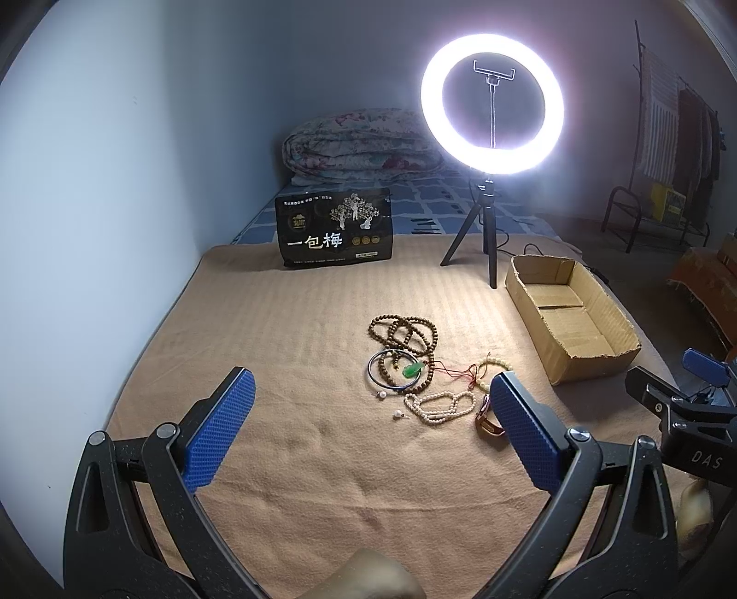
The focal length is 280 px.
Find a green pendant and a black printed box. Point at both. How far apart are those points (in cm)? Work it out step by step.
Green pendant: at (410, 371), depth ≈ 36.4 cm
Black printed box: at (326, 227), depth ≈ 55.6 cm
Offset in the image plane ≈ 27.3 cm
Depth offset = 55.6 − 36.4 = 19.2 cm
Straight-line distance = √(offset in the image plane² + depth offset²) = √(27.3² + 19.2²) = 33.4 cm
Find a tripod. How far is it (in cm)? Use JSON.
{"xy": [484, 200], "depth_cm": 48.3}
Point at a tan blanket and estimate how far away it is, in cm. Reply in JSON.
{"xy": [321, 477], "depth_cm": 25.3}
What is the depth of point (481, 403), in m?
0.32
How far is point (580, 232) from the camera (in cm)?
148.6
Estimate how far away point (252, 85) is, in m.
0.78
